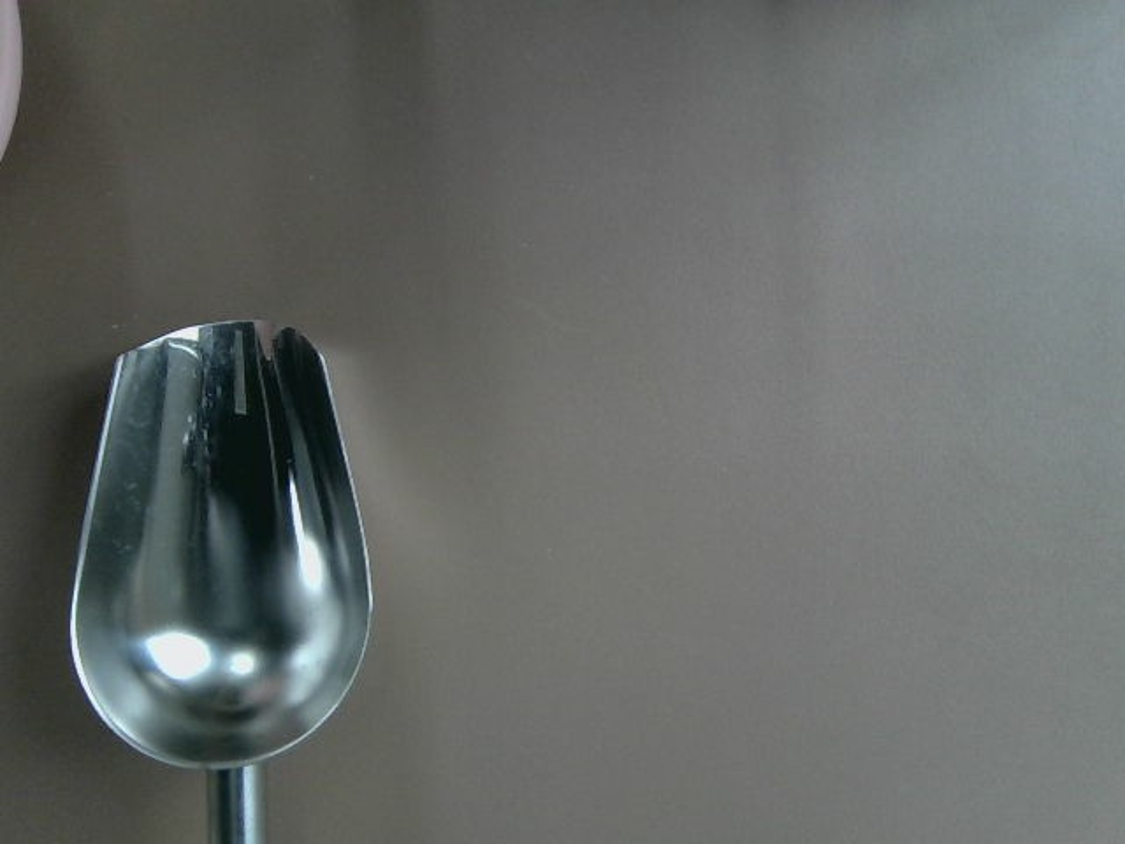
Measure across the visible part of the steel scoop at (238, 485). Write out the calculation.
True span ≈ 14.5 cm
Edge pixels: (199, 766), (261, 322)
Apparent span = √((261 - 199)² + (766 - 322)²) = 448 px
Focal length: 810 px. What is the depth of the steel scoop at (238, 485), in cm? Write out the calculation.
Depth = focal length × true span / apparent span = 810 × 14.5 / 448 = 26.2 cm
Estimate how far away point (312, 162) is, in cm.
28.5
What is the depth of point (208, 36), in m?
0.280
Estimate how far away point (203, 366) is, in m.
0.276
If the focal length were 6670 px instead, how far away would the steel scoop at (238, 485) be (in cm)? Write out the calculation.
Depth = focal length × true span / apparent span = 6670 × 14.5 / 448 = 215.9 cm
